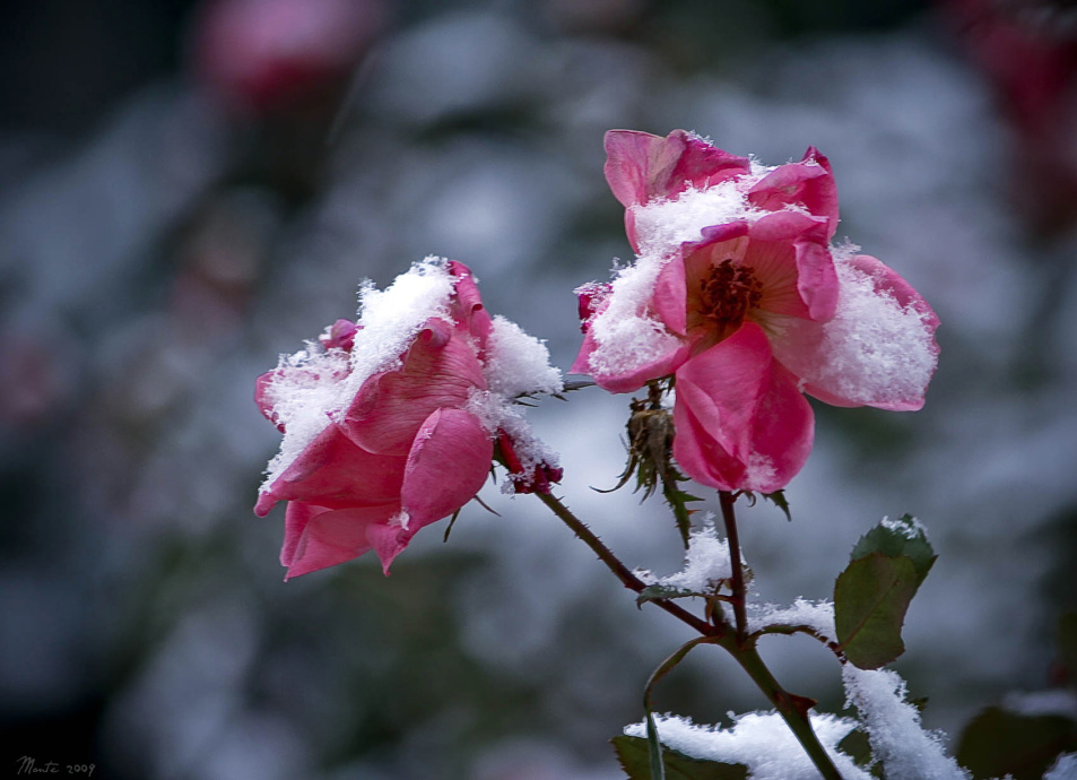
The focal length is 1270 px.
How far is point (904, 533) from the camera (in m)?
0.243
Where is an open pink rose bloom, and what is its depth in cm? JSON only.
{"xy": [748, 306], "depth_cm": 24.1}
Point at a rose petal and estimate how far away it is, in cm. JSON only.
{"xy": [741, 417], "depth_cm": 22.0}
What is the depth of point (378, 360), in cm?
23.3
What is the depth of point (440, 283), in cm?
25.1
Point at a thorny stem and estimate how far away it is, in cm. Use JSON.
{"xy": [618, 565], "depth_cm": 23.9}
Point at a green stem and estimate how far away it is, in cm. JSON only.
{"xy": [715, 633], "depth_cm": 23.2}
